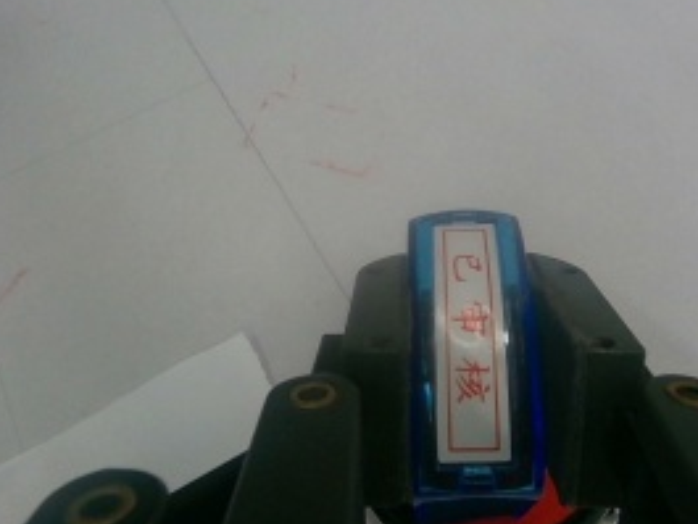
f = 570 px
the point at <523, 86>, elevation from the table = 0.0 cm.
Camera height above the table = 14.7 cm.
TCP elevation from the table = 4.1 cm.
